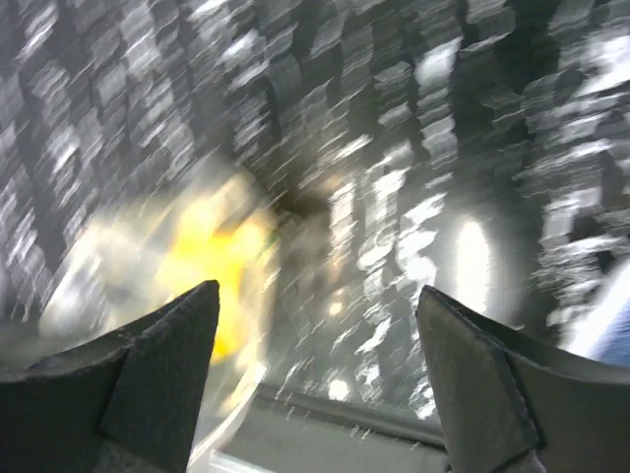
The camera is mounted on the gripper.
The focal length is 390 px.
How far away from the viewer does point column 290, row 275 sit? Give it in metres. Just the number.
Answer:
0.44
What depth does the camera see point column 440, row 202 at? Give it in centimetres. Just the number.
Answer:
35
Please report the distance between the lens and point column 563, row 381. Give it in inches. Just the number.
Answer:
2
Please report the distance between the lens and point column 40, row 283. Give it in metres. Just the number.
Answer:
0.64
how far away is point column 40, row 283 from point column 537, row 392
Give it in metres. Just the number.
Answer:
0.76
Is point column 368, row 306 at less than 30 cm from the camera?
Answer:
No
